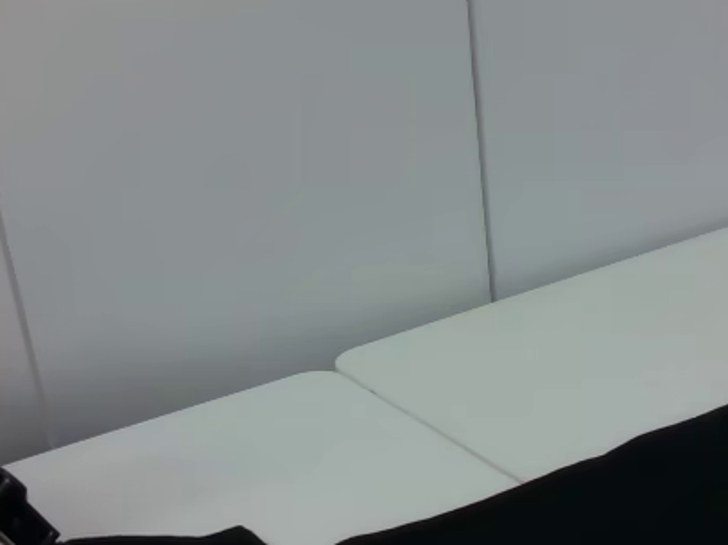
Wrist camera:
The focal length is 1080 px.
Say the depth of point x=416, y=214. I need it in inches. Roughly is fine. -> 36 inches.
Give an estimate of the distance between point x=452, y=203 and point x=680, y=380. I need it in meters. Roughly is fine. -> 0.27 meters.
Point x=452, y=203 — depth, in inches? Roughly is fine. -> 37 inches.
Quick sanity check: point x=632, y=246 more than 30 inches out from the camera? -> Yes.
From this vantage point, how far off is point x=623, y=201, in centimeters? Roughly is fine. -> 102 centimeters.
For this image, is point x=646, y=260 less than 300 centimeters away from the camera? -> Yes.
